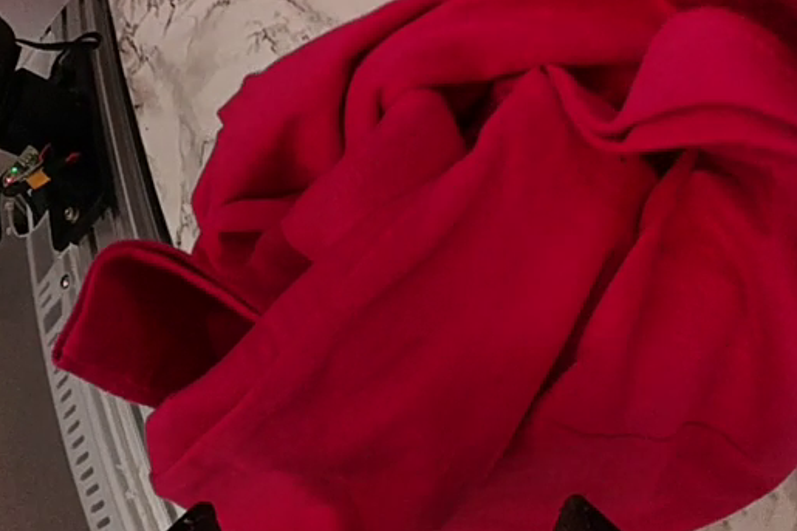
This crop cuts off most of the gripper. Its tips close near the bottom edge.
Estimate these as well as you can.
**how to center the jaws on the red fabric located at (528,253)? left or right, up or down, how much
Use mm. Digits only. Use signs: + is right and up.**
[28, 45]

